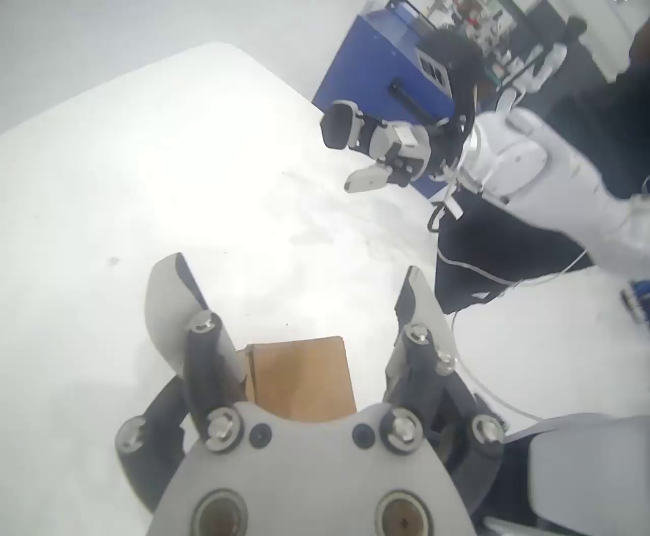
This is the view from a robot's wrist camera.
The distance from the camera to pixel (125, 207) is 10 inches.
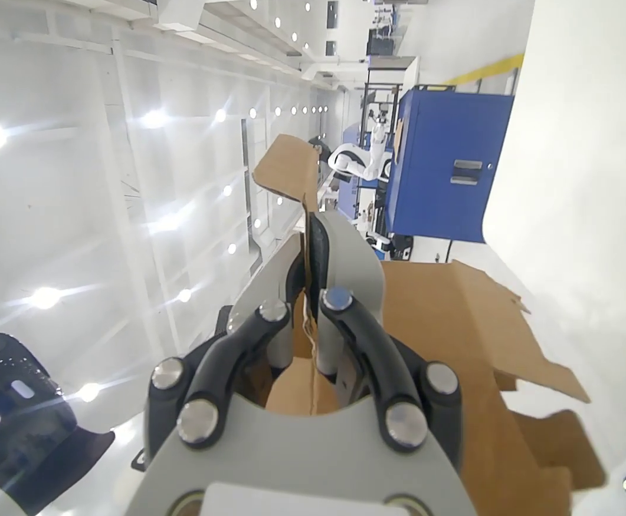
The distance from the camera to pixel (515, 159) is 20 inches.
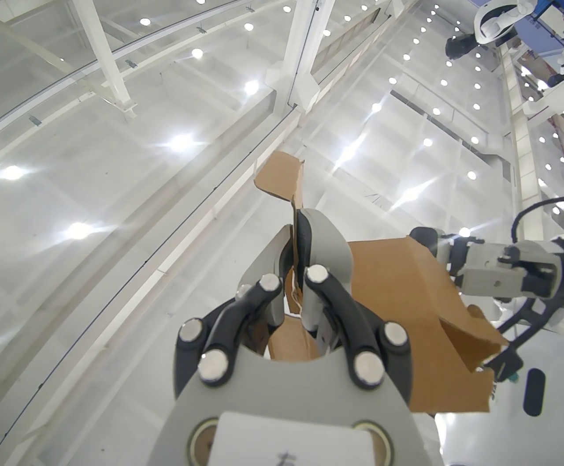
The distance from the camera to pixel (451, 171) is 208 inches.
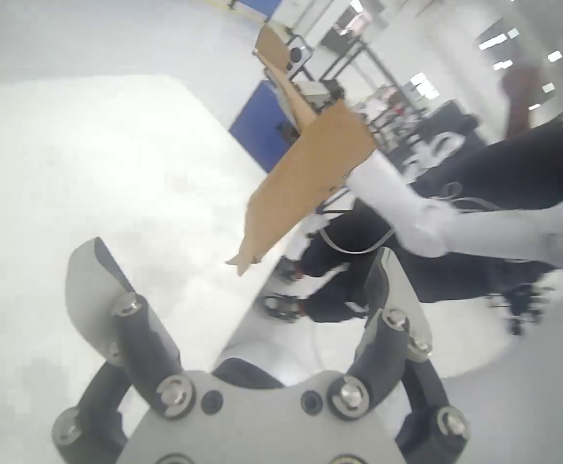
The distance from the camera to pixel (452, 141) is 108 inches.
